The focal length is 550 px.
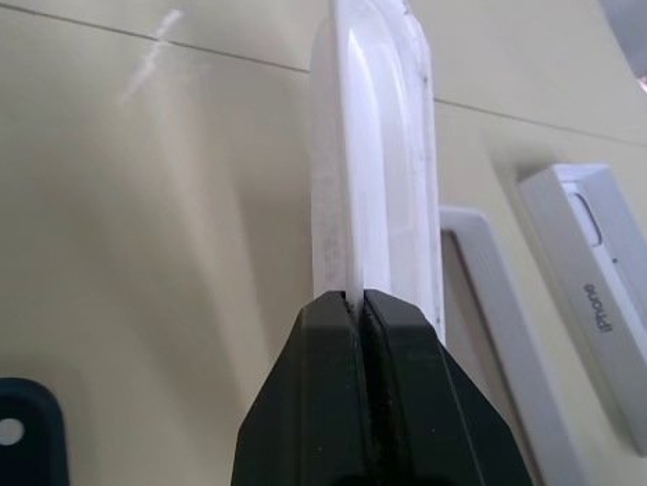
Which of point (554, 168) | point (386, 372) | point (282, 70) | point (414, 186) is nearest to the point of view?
point (386, 372)

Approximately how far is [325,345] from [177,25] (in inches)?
7.87

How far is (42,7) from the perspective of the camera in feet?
0.634

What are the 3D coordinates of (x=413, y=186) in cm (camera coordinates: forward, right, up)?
(16.5, 2.7, 1.7)

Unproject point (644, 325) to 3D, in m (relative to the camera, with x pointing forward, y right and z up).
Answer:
(0.384, 0.222, -0.057)

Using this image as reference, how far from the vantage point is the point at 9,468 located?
0.401 ft

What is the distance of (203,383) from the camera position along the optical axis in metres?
0.170

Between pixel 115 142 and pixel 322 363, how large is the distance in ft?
0.484

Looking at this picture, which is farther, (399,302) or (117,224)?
(117,224)

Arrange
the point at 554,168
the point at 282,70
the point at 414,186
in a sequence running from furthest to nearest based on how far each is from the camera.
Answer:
the point at 554,168
the point at 282,70
the point at 414,186

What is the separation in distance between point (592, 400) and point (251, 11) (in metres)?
0.278

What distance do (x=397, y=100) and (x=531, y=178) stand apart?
22.0 centimetres

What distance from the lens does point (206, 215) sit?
19.9cm

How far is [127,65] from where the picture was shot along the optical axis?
8.13 inches

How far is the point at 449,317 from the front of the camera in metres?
0.258

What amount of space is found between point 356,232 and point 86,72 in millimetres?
143

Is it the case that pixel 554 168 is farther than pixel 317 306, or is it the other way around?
pixel 554 168

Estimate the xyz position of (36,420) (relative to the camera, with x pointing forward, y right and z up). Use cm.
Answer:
(12.9, -7.0, -4.3)

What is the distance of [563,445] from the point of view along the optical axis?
0.270 meters

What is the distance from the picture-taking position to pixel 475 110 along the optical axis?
37.4 centimetres

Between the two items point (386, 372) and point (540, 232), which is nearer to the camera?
point (386, 372)

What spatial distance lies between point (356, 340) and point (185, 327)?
111 millimetres

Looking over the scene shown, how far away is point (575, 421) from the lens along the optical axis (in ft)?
0.952
